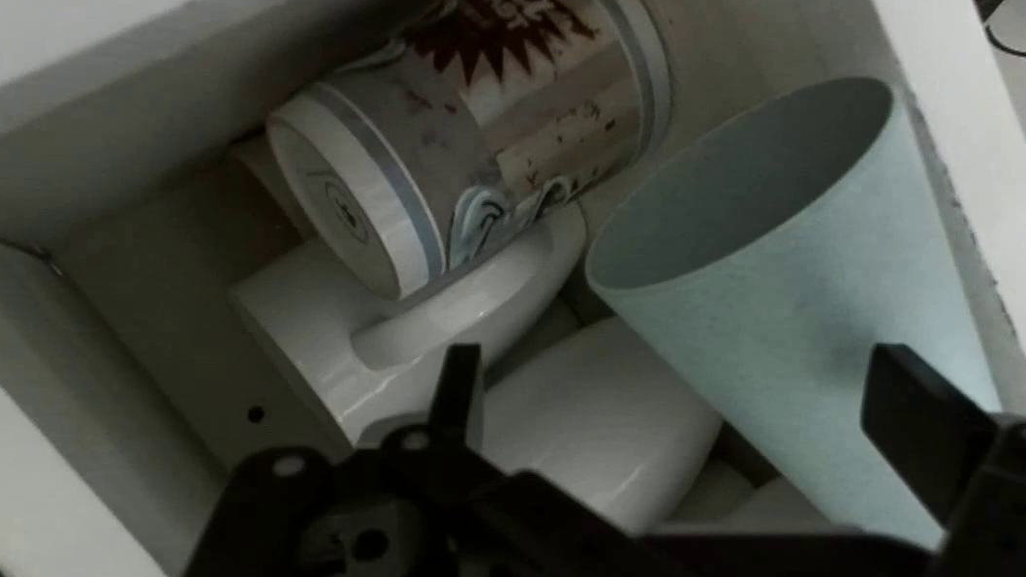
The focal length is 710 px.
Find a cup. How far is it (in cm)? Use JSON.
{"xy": [770, 259], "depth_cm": 15.0}
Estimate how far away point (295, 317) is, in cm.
26.6
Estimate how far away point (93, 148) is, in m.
0.20
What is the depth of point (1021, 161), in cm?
20.0
